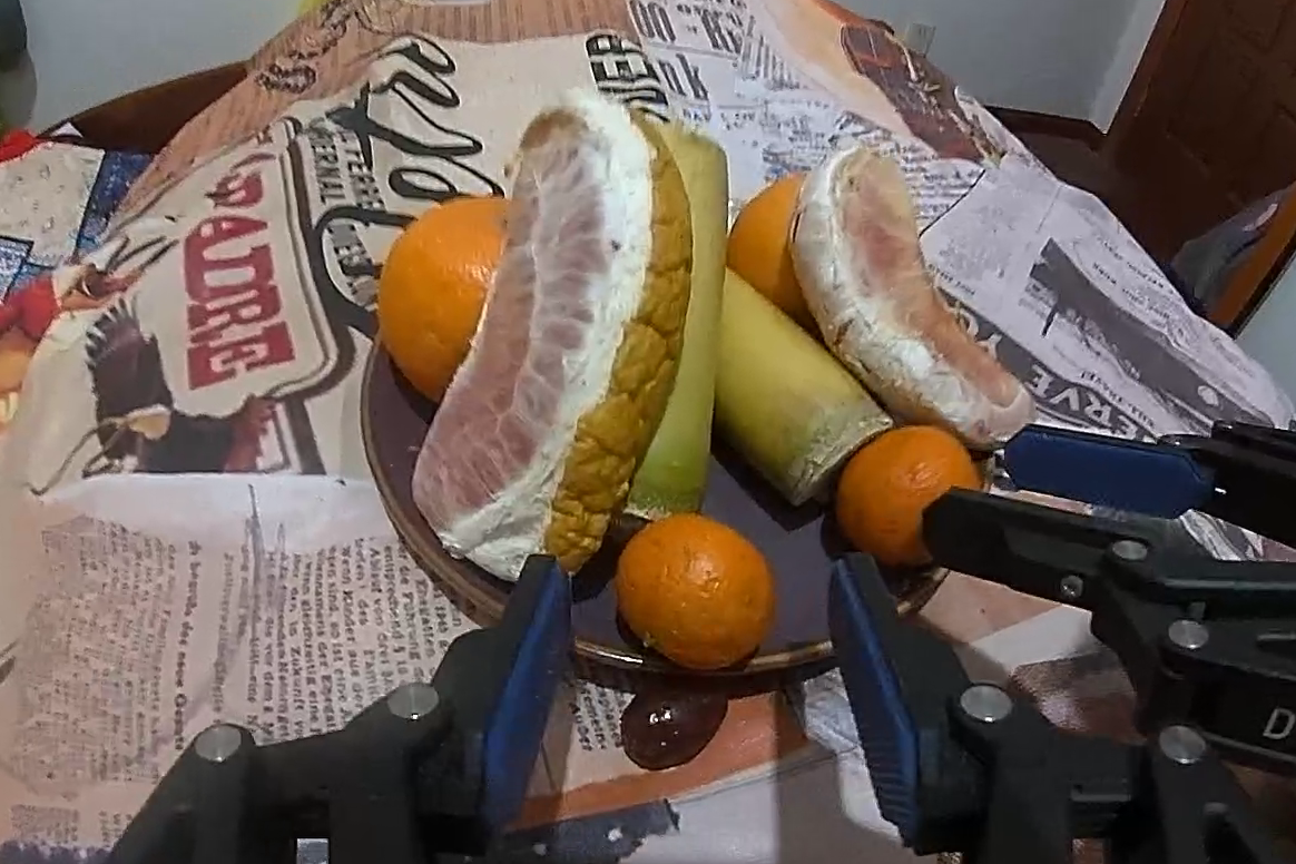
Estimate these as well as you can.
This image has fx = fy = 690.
**Question:** In a top-to-bottom list of what's in the photo, would the peeled pomelo segment be placed after the small orange at x=697, y=589? Format: JSON
**Answer:** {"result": "no"}

**Question:** If the robot shifts sideways to the camera's left, does it go toward or away from the peeled pomelo segment? Format: JSON
**Answer:** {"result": "away from"}

